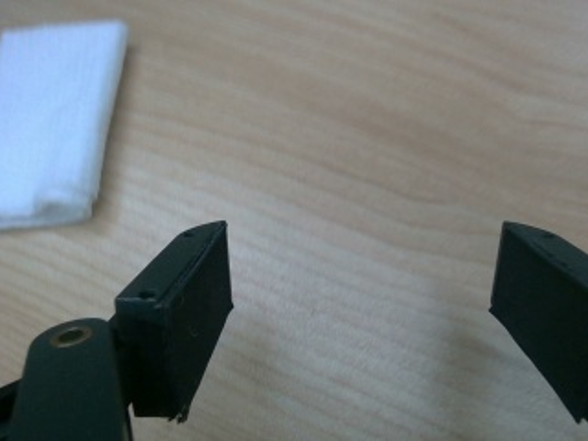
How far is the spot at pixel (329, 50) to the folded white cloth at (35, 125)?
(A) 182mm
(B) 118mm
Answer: B
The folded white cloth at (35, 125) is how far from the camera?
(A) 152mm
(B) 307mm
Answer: A
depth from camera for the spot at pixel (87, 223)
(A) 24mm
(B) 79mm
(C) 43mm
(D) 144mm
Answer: D
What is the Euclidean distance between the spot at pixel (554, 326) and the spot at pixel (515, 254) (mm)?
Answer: 17mm
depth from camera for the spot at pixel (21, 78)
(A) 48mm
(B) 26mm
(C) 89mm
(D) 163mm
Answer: D
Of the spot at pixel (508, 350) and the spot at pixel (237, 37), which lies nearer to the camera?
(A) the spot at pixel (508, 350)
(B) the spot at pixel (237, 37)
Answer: A
